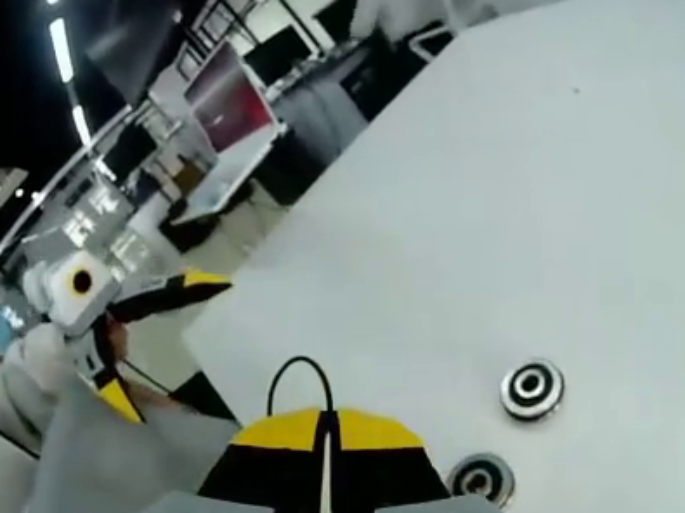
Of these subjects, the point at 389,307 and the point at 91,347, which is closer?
the point at 91,347

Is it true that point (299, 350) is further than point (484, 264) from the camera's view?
Yes

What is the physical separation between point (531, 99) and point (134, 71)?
2.791ft

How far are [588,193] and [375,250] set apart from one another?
25.5 centimetres

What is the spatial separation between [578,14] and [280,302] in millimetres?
883

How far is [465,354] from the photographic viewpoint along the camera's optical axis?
27.2 centimetres

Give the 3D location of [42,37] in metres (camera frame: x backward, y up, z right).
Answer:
(-1.965, 1.899, -2.654)

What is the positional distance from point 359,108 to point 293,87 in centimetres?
53.5

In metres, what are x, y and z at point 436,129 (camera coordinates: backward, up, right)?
(-0.582, 0.214, 0.162)

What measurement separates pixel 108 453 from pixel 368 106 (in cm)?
226.4

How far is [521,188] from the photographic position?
14.10 inches

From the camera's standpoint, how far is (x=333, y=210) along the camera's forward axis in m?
0.593

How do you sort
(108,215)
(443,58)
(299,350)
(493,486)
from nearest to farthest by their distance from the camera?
(493,486)
(299,350)
(443,58)
(108,215)

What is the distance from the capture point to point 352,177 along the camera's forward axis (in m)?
0.637

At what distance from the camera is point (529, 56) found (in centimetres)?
56.8

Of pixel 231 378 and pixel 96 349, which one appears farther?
pixel 231 378

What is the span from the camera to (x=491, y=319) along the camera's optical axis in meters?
0.278

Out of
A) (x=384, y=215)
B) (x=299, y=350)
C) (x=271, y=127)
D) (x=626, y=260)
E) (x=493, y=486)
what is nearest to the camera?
(x=493, y=486)

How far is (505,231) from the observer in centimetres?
33.4

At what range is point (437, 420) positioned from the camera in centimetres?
24.5

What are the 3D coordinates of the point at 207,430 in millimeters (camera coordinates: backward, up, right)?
(-342, -190, -141)

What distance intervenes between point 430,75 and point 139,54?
69.5cm

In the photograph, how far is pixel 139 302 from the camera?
0.317m
